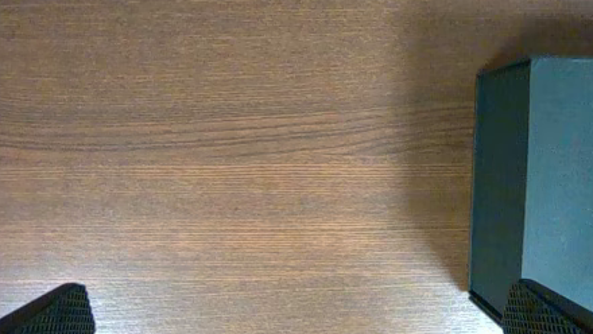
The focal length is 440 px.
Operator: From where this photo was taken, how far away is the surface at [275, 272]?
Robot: 36.4 cm
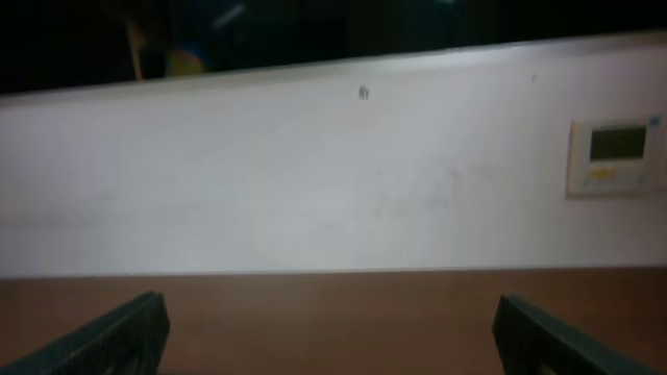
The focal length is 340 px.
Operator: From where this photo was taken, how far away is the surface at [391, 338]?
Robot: 45.9 cm
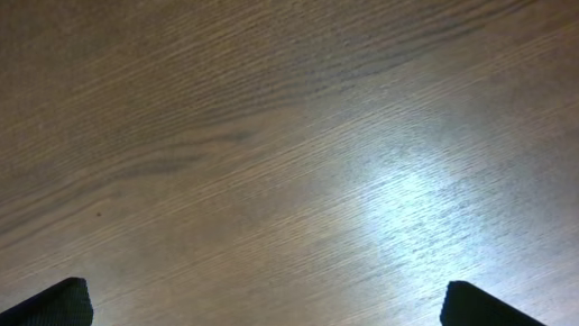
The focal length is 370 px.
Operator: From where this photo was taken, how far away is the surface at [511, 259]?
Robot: 31.6 cm
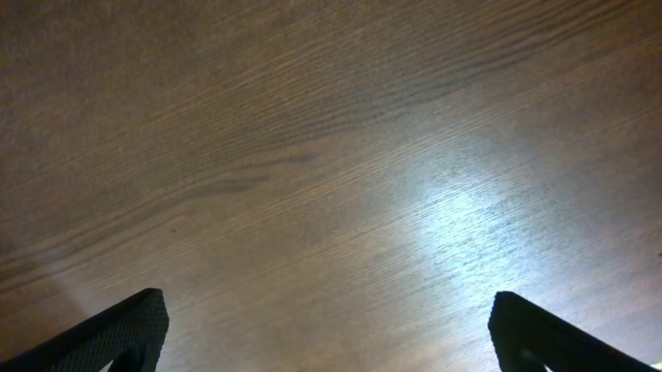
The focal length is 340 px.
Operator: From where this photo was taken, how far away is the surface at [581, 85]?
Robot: 24.5 cm
